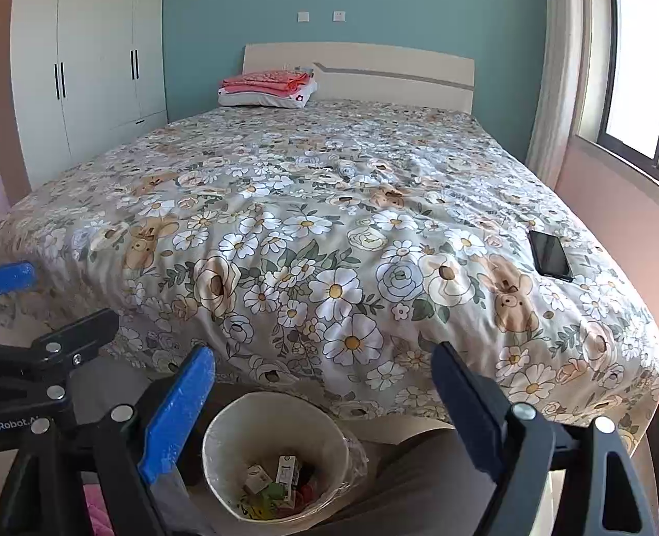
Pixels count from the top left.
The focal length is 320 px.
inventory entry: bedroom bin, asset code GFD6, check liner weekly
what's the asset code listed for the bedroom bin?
the asset code for the bedroom bin is GFD6.
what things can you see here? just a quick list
bed, phone, folded bedding, wardrobe, bin, curtain, window, gripper arms
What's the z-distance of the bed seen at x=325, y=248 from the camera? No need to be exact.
about 47 cm
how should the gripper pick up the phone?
grip it gently by its edges and avoid pressing hard on the screen.
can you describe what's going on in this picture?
it's a bedroom with a big bed under a floral spread, set against a teal wall with a white wardrobe on the left and a window on the right. a phone lies on the bed and some folded bedding sits near the headboard. black gripper arms reach in at the bottom, around a lined bin with some trash in it.
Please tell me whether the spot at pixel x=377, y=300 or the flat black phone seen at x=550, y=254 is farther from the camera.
the flat black phone seen at x=550, y=254
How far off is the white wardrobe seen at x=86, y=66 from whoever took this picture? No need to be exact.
about 143 cm
